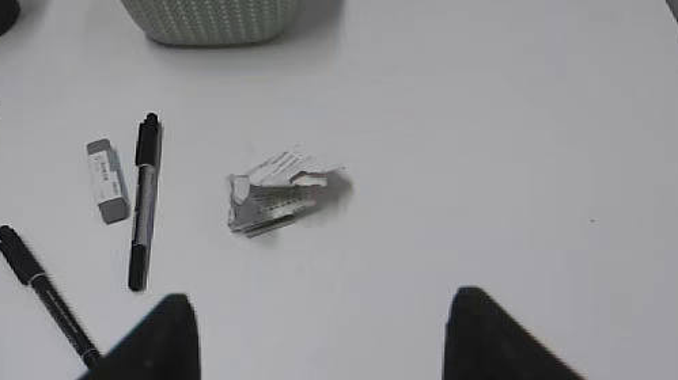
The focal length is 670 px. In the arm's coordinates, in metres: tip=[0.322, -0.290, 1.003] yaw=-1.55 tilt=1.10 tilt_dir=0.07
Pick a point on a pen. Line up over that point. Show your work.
Pen: at (147, 156)
Where the gripper would land: below the image
Gap right in the image ≈ -0.129 m
Gap up in the image ≈ 0.244 m
Image right, in the arm's axes = (cos(yaw), sin(yaw)) = (cos(-1.55), sin(-1.55)) = (0.021, -1.000)
Image up, in the arm's axes = (-sin(yaw), cos(yaw)) = (1.000, 0.021)
Move = gap right × image right + gap up × image up = -0.129 × (0.021, -1.000) + 0.244 × (1.000, 0.021) = (0.241, 0.134) m
Target = tip + move = (0.322, -0.290) + (0.241, 0.134) = (0.563, -0.156) m
Distance to move = √(0.241² + 0.134²) = 0.276 m
Lined up already (within 0.02 m)? 0.276 ≥ 0.02, so no
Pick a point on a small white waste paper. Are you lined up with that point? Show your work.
Small white waste paper: at (275, 193)
Where the gripper would land: below the image
Gap right in the image ≈ -0.043 m
Gap up in the image ≈ 0.203 m
Image right, in the arm's axes = (cos(yaw), sin(yaw)) = (cos(-1.55), sin(-1.55)) = (0.021, -1.000)
Image up, in the arm's axes = (-sin(yaw), cos(yaw)) = (1.000, 0.021)
Move = gap right × image right + gap up × image up = -0.043 × (0.021, -1.000) + 0.203 × (1.000, 0.021) = (0.202, 0.047) m
Target = tip + move = (0.322, -0.290) + (0.202, 0.047) = (0.524, -0.243) m
Distance to move = √(0.202² + 0.047²) = 0.207 m
Lined up (within 0.02 m)? 0.207 ≥ 0.02, so no
